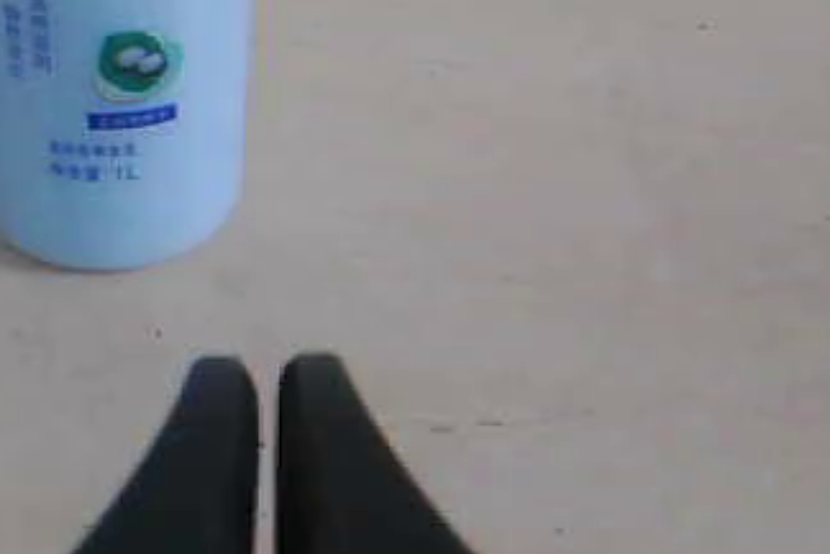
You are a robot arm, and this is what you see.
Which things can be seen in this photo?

A pale blue container with a printed label and two dark gripper fingers are visible over a light-coloured surface.

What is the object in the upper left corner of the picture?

It is a light blue bottle-like container with blue printing and a green emblem, cut off by the edge of the photo.

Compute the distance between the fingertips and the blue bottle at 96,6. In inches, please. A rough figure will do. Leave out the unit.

9

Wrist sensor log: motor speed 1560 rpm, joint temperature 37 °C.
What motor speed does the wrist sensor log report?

The log reports a motor speed of 1560 rpm.

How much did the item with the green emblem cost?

The photo doesn't show its price, so I can't tell.

